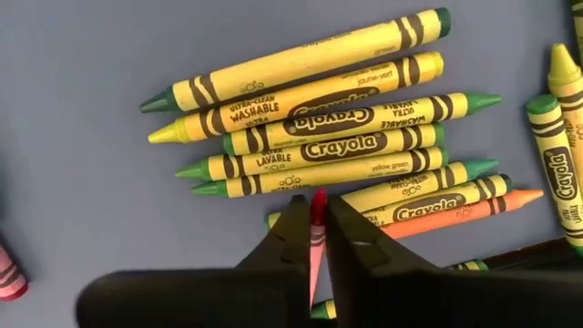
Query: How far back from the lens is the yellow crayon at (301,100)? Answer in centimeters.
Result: I'd say 9.3 centimeters.
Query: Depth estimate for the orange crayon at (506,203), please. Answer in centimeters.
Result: Roughly 12.4 centimeters from the viewpoint.
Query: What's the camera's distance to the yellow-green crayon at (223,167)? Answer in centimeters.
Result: Somewhere near 10.3 centimeters.
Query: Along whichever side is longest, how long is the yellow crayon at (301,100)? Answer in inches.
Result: 3.8 inches end to end.
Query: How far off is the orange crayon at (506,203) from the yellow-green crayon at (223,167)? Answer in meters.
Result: Best guess: 0.118 meters.
